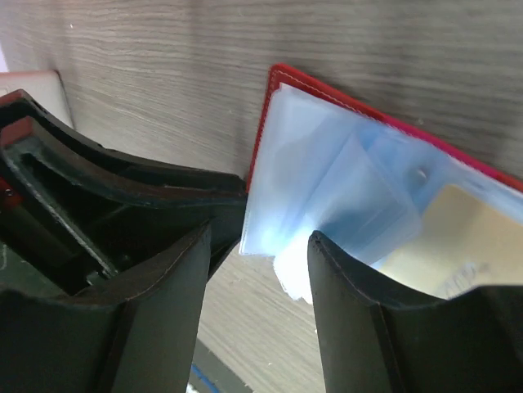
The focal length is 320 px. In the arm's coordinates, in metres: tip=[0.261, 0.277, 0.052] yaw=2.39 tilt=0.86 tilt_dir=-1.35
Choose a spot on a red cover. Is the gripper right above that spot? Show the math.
Red cover: at (282, 73)
Where the gripper would land: (287, 218)
Offset right in the picture ≈ -0.016 m
Offset up in the picture ≈ 0.068 m
Picture right, in the arm's axes = (cos(yaw), sin(yaw)) = (cos(2.39), sin(2.39)) = (-0.731, 0.683)
Picture up, in the arm's axes = (-sin(yaw), cos(yaw)) = (-0.683, -0.731)
Move = offset right × picture right + offset up × picture up = -0.016 × (-0.731, 0.683) + 0.068 × (-0.683, -0.731) = (-0.035, -0.061) m
Target = tip + move = (0.261, 0.277) + (-0.035, -0.061) = (0.226, 0.216) m
Distance to move = √((-0.035)² + (-0.061)²) = 0.070 m
Lined up (within 0.02 m)? 0.070 ≥ 0.02, so no
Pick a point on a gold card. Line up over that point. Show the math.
Gold card: at (467, 247)
Where the gripper would land: (287, 218)
Offset right in the picture ≈ 0.077 m
Offset up in the picture ≈ 0.010 m (as if seen from straight overhead; perspective puts the point's pixel below the landing spot)
Picture right, in the arm's axes = (cos(yaw), sin(yaw)) = (cos(2.39), sin(2.39)) = (-0.731, 0.683)
Picture up, in the arm's axes = (-sin(yaw), cos(yaw)) = (-0.683, -0.731)
Move = offset right × picture right + offset up × picture up = 0.077 × (-0.731, 0.683) + 0.010 × (-0.683, -0.731) = (-0.063, 0.045) m
Target = tip + move = (0.261, 0.277) + (-0.063, 0.045) = (0.198, 0.322) m
Distance to move = √((-0.063)² + 0.045²) = 0.077 m
Lined up before moving (within 0.02 m)? 0.077 ≥ 0.02, so no
